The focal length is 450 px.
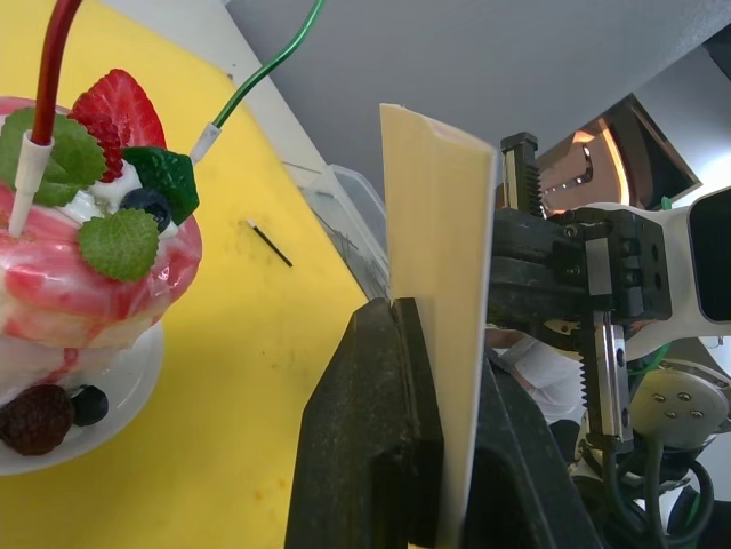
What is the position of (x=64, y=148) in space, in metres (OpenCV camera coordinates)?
(-0.077, -0.033, 0.114)

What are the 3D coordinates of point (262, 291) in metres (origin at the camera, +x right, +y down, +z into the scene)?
(-0.072, 0.009, 0.311)

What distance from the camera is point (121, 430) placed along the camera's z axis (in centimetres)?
17.3

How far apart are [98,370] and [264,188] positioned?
285 millimetres

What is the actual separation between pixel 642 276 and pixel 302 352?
216mm

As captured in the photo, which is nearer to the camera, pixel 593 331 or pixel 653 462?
pixel 593 331

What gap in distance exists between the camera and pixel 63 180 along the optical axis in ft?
0.385

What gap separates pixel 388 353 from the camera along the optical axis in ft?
0.228

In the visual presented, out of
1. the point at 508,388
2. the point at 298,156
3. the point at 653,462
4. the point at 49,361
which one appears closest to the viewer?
the point at 508,388

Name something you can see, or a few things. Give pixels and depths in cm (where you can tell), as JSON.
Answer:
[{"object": "dark red candle", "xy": [53, 69], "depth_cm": 8.8}, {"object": "pink cake", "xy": [80, 275], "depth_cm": 11.8}, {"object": "loose match", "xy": [270, 244], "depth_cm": 35.8}, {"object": "green candle", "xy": [270, 69]}]

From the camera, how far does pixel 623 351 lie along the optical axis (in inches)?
5.79

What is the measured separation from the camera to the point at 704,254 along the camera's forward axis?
15.1 centimetres

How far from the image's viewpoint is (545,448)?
61 millimetres

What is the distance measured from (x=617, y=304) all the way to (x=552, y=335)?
0.027 metres

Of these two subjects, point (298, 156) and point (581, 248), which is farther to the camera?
point (298, 156)

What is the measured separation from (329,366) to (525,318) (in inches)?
3.23

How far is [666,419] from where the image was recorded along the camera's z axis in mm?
248

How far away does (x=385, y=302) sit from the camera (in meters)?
0.088
